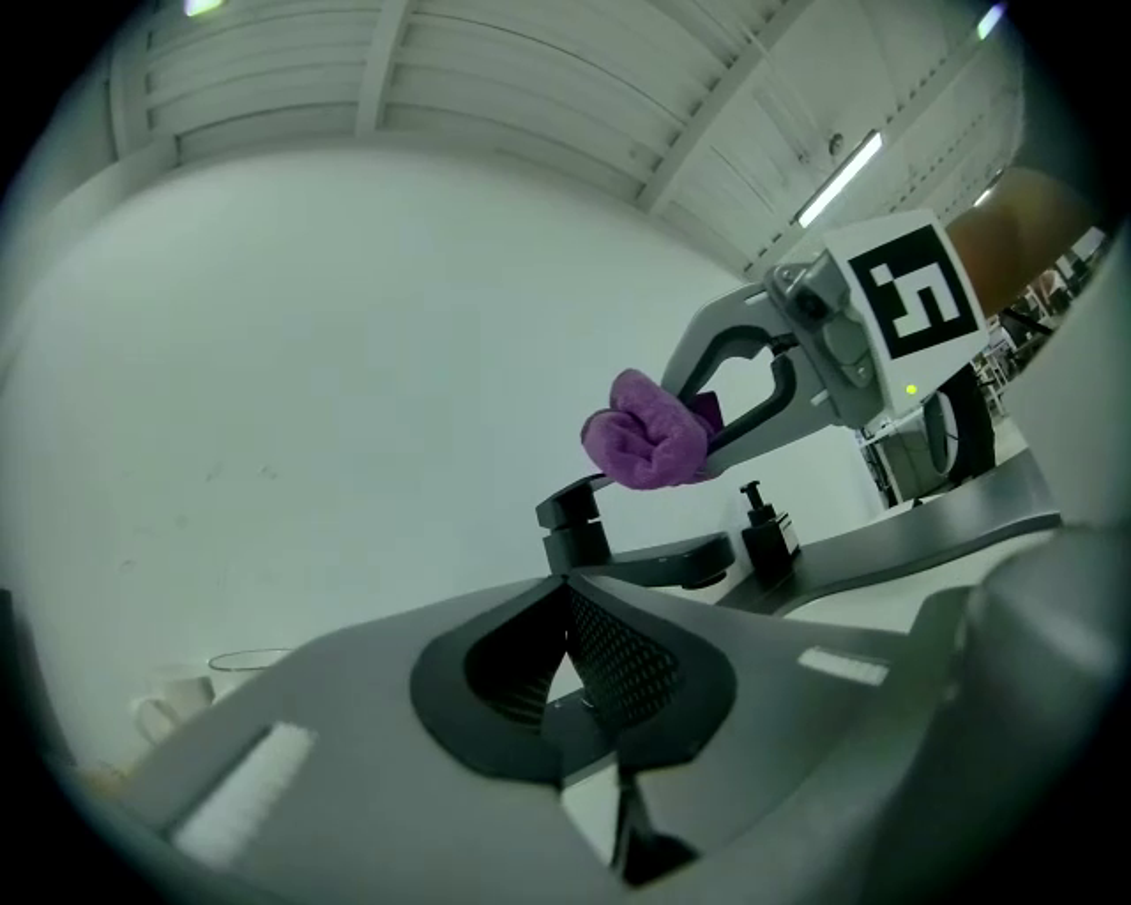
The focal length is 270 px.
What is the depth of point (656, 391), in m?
0.14
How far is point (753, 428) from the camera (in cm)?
13.8
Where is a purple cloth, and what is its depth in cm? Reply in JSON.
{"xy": [649, 441], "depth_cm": 13.2}
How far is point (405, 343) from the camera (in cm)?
29.0
